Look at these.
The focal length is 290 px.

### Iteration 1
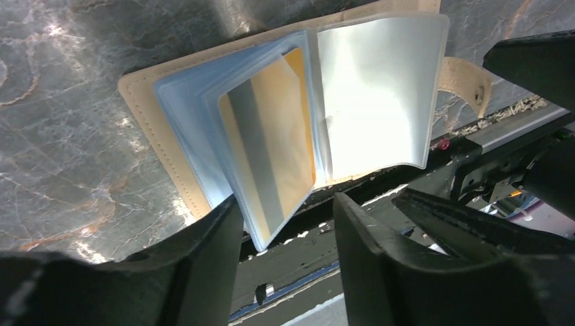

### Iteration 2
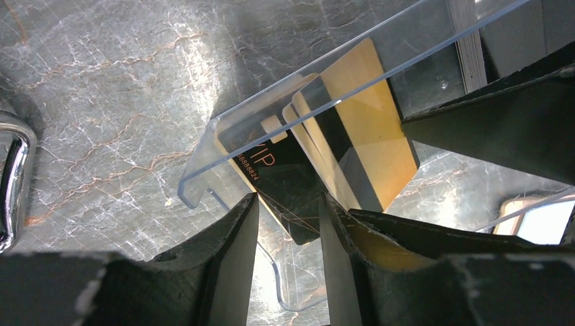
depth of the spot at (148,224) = 19 cm.
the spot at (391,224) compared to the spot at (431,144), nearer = The spot at (391,224).
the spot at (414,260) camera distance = 7 cm.
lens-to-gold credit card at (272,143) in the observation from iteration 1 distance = 13 cm.
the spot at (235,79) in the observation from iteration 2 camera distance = 15 cm.
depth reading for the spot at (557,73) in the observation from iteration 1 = 12 cm.
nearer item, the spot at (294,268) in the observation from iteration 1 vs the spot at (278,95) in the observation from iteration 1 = The spot at (278,95) in the observation from iteration 1.
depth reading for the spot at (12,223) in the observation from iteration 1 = 14 cm.
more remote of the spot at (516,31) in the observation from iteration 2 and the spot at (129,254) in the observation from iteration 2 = The spot at (129,254) in the observation from iteration 2.
